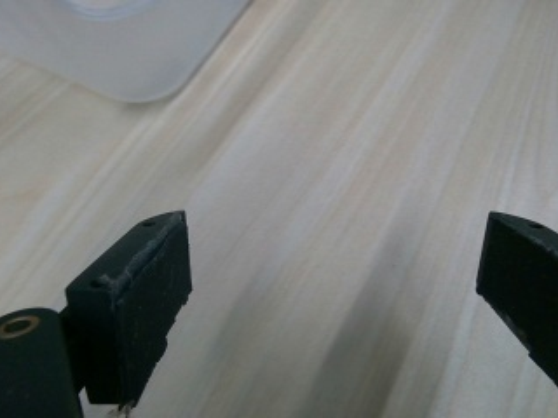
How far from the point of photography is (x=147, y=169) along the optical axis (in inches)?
5.92

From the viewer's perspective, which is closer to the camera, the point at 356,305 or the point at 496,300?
the point at 496,300

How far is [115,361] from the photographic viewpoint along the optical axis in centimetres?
6.2

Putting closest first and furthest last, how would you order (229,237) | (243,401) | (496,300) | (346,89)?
(496,300) < (243,401) < (229,237) < (346,89)

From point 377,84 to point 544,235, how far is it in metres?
0.110

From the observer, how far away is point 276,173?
0.149 metres

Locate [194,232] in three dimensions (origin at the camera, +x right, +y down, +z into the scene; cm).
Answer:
(-3.0, 0.9, 14.0)

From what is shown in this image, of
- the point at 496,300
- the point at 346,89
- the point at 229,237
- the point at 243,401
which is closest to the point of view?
the point at 496,300

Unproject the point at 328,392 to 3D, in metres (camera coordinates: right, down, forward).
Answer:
(0.016, 0.058, 0.118)

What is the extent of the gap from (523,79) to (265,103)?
0.119 metres

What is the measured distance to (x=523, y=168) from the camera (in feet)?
0.486

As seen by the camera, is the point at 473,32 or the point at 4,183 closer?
the point at 4,183

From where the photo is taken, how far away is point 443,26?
0.179 metres

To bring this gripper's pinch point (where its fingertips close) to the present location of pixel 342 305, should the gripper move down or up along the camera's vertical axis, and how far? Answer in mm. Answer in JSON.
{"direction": "down", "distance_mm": 26}

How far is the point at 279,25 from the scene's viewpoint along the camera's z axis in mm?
180

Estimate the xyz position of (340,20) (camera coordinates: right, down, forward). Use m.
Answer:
(0.030, -0.092, 0.181)

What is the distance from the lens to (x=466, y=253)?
0.135 m

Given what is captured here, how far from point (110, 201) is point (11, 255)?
0.037 m

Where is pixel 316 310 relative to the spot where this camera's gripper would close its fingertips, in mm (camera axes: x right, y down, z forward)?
(-4, 27, 15)

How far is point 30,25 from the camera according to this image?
178mm

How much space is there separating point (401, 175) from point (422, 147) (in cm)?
1.7

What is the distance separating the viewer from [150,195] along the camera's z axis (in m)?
0.146

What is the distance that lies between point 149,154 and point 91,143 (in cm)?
2.4

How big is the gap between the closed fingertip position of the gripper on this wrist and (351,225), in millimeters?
29

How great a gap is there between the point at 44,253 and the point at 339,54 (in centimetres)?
14.4

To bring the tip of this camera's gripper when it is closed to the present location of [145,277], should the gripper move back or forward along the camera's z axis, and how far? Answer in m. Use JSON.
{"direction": "back", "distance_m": 0.044}

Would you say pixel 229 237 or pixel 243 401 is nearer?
pixel 243 401
